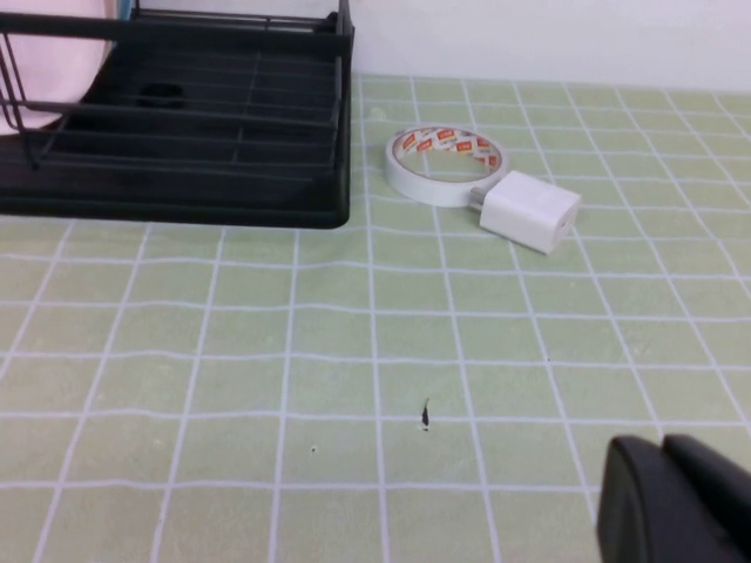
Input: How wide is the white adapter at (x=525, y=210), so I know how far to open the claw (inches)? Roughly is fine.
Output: 2 in
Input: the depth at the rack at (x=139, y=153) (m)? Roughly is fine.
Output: 0.48 m
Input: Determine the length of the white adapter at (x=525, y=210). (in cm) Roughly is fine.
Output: 7 cm
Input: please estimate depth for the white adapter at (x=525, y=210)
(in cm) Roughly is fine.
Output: 46 cm
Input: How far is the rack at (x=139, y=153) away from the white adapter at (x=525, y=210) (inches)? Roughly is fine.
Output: 10 in
